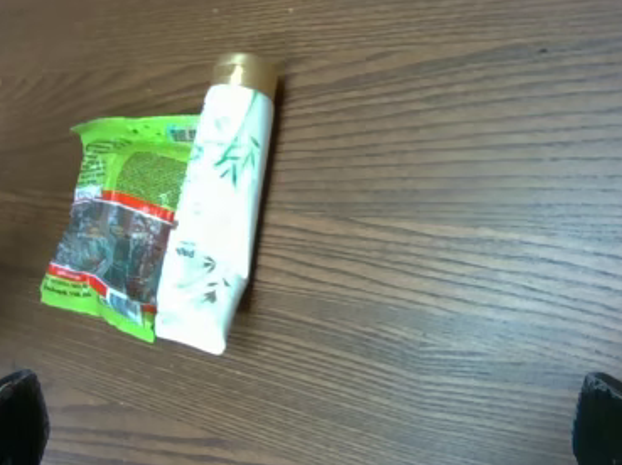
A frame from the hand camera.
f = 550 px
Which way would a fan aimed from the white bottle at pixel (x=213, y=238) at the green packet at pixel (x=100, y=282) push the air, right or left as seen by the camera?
left
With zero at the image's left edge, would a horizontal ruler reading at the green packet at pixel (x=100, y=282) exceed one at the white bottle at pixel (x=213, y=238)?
no
